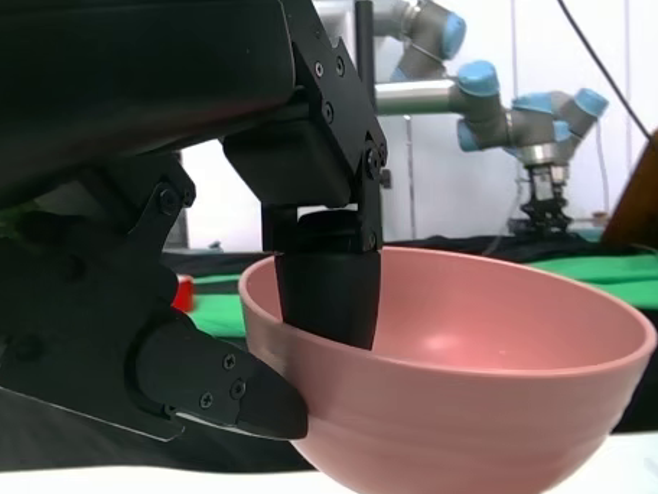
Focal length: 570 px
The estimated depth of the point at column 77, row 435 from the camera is 28.6 inches.
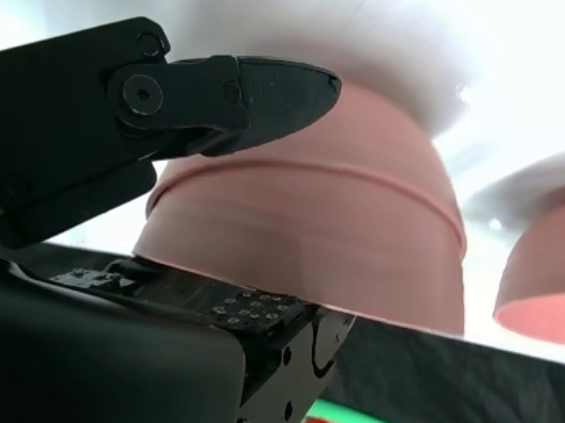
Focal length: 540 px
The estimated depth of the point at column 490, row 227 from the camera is 13.3 inches.
